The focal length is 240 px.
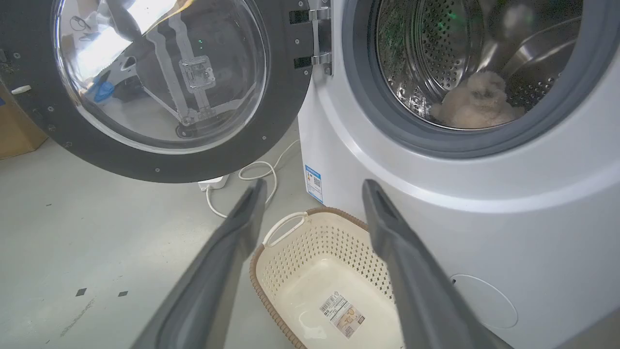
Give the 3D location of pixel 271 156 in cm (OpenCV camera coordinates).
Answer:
(-15.9, -7.1, 102.1)

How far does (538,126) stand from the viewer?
0.852ft

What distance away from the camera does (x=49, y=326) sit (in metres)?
0.507

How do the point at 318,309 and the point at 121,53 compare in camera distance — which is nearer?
the point at 121,53

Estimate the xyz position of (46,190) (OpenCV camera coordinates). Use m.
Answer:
(-1.128, 0.072, 0.964)

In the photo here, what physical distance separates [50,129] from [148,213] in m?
0.527

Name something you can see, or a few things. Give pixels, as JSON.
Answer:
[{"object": "door", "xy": [160, 82]}]

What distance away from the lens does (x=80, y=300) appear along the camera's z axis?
0.558 m

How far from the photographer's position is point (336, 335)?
1.516 feet

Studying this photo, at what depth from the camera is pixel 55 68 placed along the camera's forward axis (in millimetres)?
308

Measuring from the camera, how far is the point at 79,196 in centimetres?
91.0

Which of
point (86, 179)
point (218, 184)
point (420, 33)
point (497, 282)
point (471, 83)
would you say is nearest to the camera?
point (497, 282)

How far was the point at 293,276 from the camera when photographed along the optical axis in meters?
0.556

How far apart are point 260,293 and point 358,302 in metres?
0.231

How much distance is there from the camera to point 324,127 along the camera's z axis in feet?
1.770

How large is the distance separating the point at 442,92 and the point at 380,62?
30.9 cm

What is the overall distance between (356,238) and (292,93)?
33.1 centimetres

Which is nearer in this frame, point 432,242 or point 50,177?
point 432,242
